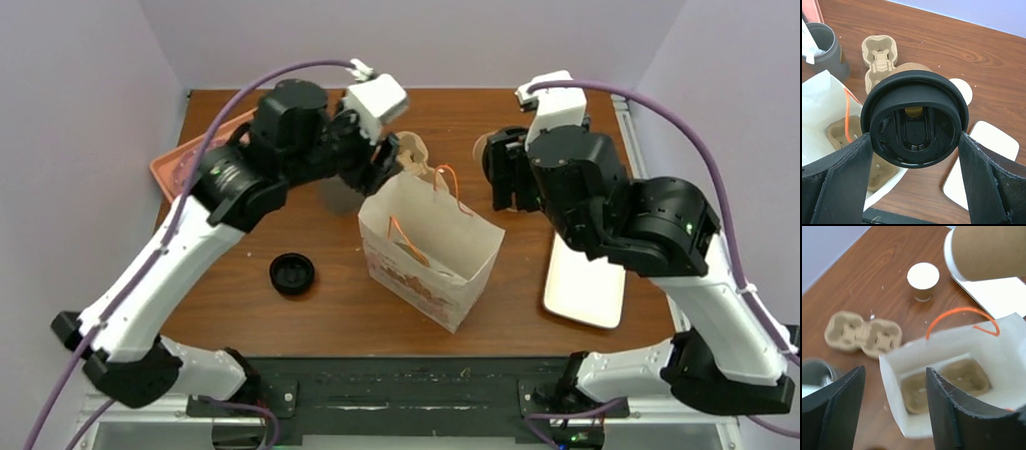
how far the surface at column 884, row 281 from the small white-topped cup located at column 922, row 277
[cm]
16.9 cm.

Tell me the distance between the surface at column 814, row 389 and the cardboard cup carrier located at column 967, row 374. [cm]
38.9 cm.

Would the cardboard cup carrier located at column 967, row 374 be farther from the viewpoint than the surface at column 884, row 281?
Nope.

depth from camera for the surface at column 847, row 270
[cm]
64.6 cm.

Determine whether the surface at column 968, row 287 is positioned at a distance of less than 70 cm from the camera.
Yep.

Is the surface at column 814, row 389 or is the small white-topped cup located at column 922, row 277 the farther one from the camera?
The small white-topped cup located at column 922, row 277.

